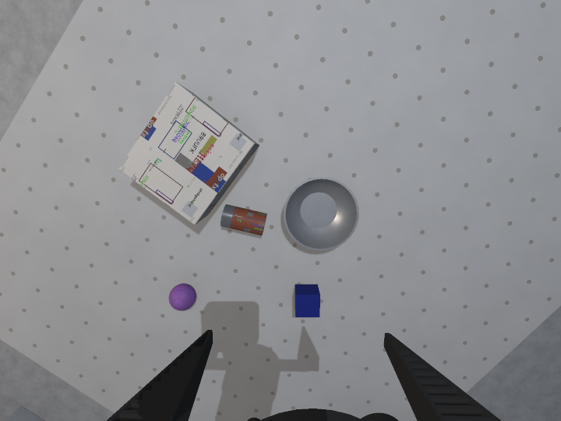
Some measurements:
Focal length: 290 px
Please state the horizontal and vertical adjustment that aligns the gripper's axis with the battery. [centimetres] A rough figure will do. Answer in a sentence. To center the battery on the tool axis, the gripper moves 6 cm left and 0 cm up.
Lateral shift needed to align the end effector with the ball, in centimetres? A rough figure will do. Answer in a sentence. The horizontal offset in the image from the tool tip to the ball is 15 cm left.
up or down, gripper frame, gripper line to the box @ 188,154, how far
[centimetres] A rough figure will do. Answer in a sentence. According to the wrist camera, the box @ 188,154 sits relative to the claw's center line at 9 cm up.
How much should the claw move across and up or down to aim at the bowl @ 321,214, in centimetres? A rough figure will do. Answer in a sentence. The lateral and vertical move bringing the gripper in line with the bowl is 5 cm right and 0 cm up.
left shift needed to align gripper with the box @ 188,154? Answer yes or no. yes
